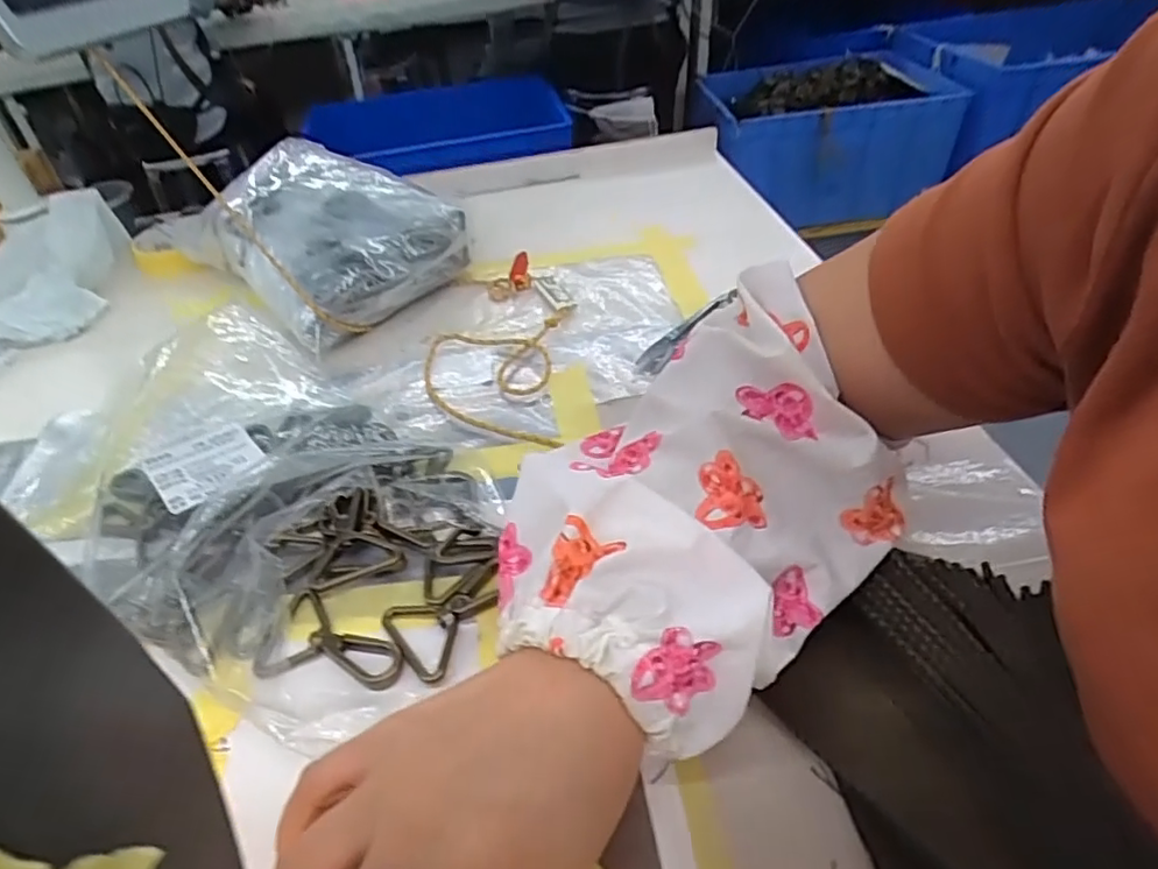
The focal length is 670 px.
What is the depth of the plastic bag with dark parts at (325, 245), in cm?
52.2
